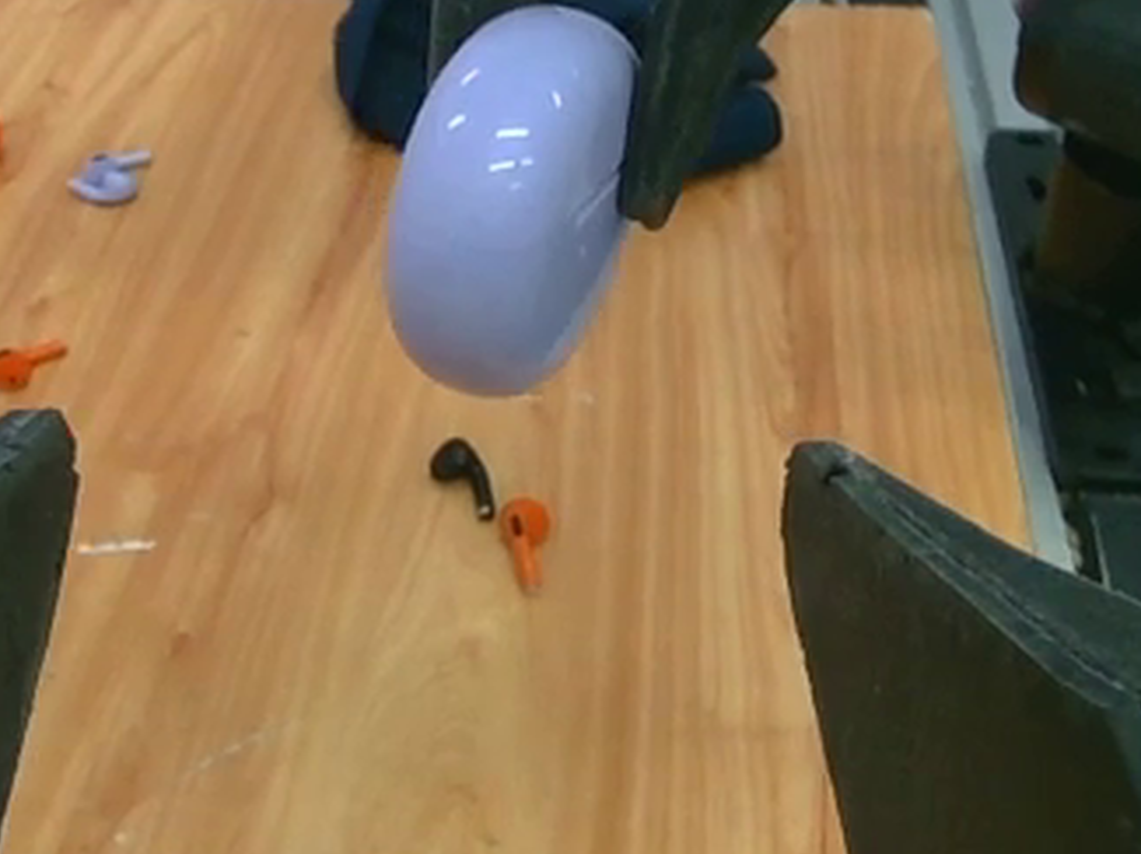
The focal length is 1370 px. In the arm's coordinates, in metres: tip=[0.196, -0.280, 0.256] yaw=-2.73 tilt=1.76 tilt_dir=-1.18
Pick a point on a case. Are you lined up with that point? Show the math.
Case: pixel (512, 201)
Going straight down, the gripper lands: below the image
Offset right in the image ≈ 0.012 m
Offset up in the image ≈ 0.020 m
Image right, in the arm's axes = (cos(yaw), sin(yaw)) = (cos(-2.73), sin(-2.73)) = (-0.916, -0.400)
Image up, in the arm's axes = (-sin(yaw), cos(yaw)) = (0.400, -0.916)
Move = offset right · image right + offset up · image up = 0.012 · (-0.916, -0.400) + 0.020 · (0.400, -0.916) = (-0.003, -0.023) m
New position = tip + move = (0.196, -0.280) + (-0.003, -0.023) = (0.193, -0.303) m
Length of the move = √((-0.003)² + (-0.023)²) = 0.023 m
Lined up (within 0.02 m)? 0.023 ≥ 0.02, so no
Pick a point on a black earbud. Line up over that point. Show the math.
Black earbud: pixel (467, 470)
Going straight down, the gripper lands: below the image
Offset right in the image ≈ -0.013 m
Offset up in the image ≈ 0.216 m
Image right, in the arm's axes = (cos(yaw), sin(yaw)) = (cos(-2.73), sin(-2.73)) = (-0.916, -0.400)
Image up, in the arm's axes = (-sin(yaw), cos(yaw)) = (0.400, -0.916)
Move = offset right · image right + offset up · image up = -0.013 · (-0.916, -0.400) + 0.216 · (0.400, -0.916) = (0.098, -0.193) m
New position = tip + move = (0.196, -0.280) + (0.098, -0.193) = (0.294, -0.473) m
Length of the move = √(0.098² + (-0.193)²) = 0.216 m
Lined up to begin with (within 0.02 m)? 0.216 ≥ 0.02, so no
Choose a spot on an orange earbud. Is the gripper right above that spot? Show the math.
Orange earbud: pixel (526, 537)
Going straight down, the gripper lands: below the image
Offset right in the image ≈ 0.006 m
Offset up in the image ≈ 0.186 m
Image right, in the arm's axes = (cos(yaw), sin(yaw)) = (cos(-2.73), sin(-2.73)) = (-0.916, -0.400)
Image up, in the arm's axes = (-sin(yaw), cos(yaw)) = (0.400, -0.916)
Move = offset right · image right + offset up · image up = 0.006 · (-0.916, -0.400) + 0.186 · (0.400, -0.916) = (0.069, -0.173) m
New position = tip + move = (0.196, -0.280) + (0.069, -0.173) = (0.265, -0.453) m
Length of the move = √(0.069² + (-0.173)²) = 0.186 m
Lined up (within 0.02 m)? 0.186 ≥ 0.02, so no
